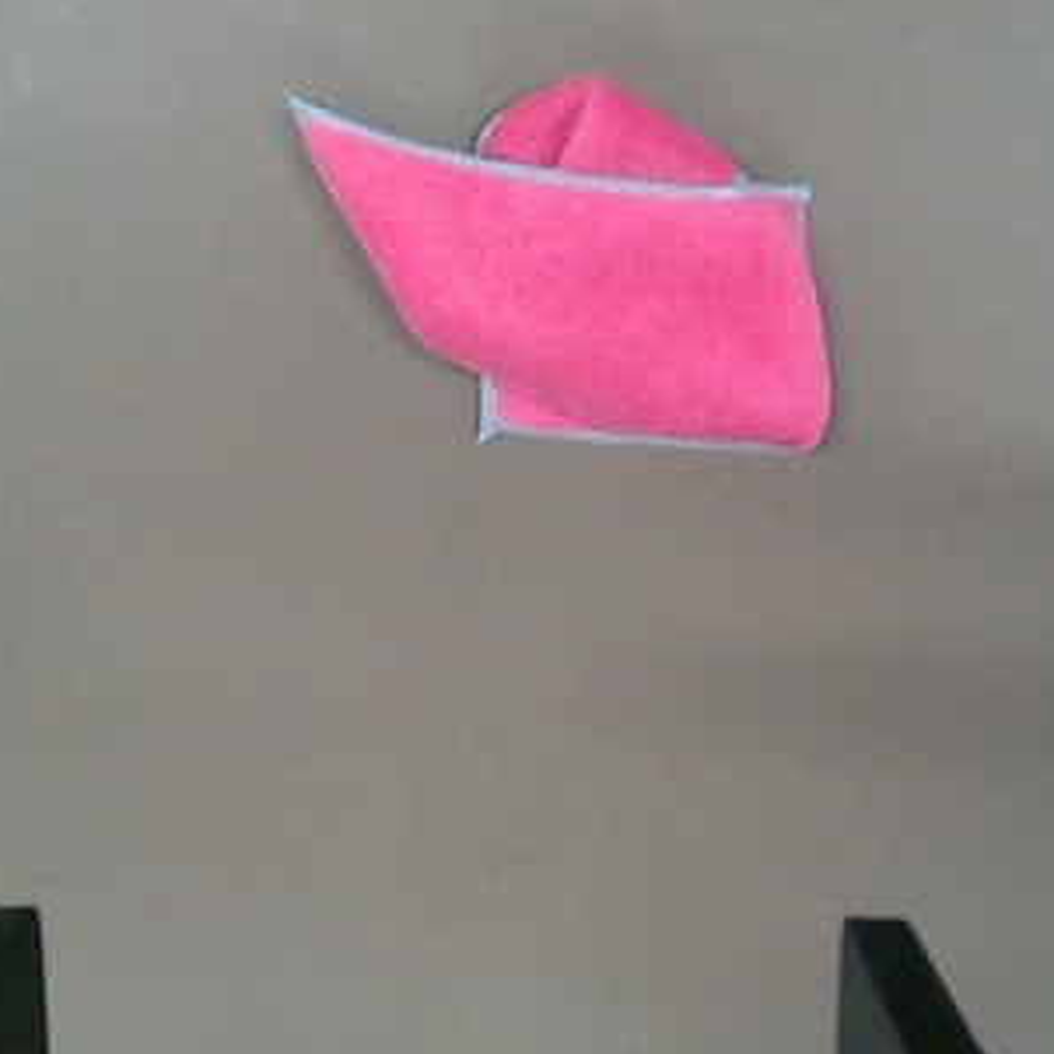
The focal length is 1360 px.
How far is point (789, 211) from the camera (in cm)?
50.9
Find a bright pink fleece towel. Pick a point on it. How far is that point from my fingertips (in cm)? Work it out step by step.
Where the fingertips would meet: pixel (455, 943), depth ≈ 16.4 cm
Bright pink fleece towel: pixel (586, 260), depth ≈ 50.6 cm
Ahead = object depth − fingertip depth = 50.6 − 16.4 = 34.2 cm
Right of the fingertips ≈ 2.6 cm
Down from the fingertips ≈ -13.0 cm
Total distance = √(ahead² + right² + down²) = √(34.2² + 2.6² + (-13.0)²) = 36.7 cm
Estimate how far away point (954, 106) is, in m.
0.525
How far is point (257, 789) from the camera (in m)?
0.585
